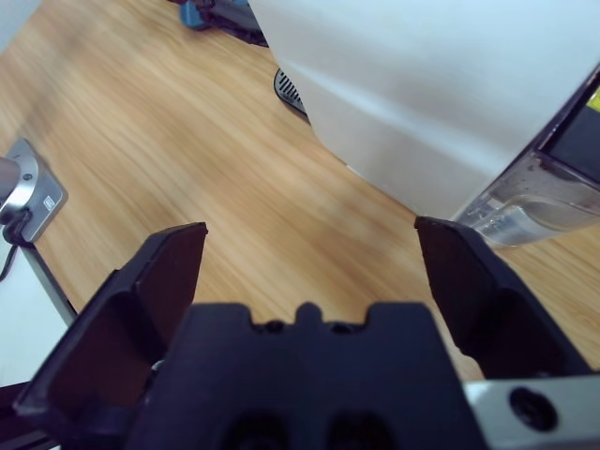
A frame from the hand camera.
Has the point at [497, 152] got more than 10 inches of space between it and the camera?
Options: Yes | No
No
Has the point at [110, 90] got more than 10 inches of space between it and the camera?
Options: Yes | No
Yes
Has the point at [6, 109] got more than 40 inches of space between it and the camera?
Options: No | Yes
No
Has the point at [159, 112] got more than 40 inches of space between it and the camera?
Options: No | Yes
No
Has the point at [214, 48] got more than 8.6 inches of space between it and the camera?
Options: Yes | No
Yes
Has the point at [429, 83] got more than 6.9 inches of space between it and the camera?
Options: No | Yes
No
